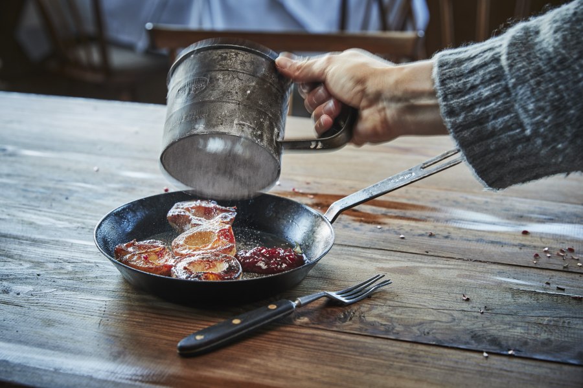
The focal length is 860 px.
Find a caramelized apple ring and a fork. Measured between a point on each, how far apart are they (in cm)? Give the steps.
Caramelized apple ring: at (207, 268), depth ≈ 72.0 cm
Fork: at (269, 315), depth ≈ 66.8 cm
Gap in the image plane ≈ 6.2 cm
Depth gap = 72.0 - 66.8 = 5.2 cm
Distance = sqrt(gap in the image plane^2 + depth gap^2) = sqrt(6.2^2 + 5.2^2) = 8.1 cm
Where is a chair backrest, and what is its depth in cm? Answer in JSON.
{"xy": [295, 41], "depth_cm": 134.2}
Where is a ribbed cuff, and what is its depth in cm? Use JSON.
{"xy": [479, 110], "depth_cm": 70.1}
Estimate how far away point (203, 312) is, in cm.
69.5
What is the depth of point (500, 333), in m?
0.69
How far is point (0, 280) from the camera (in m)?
0.74
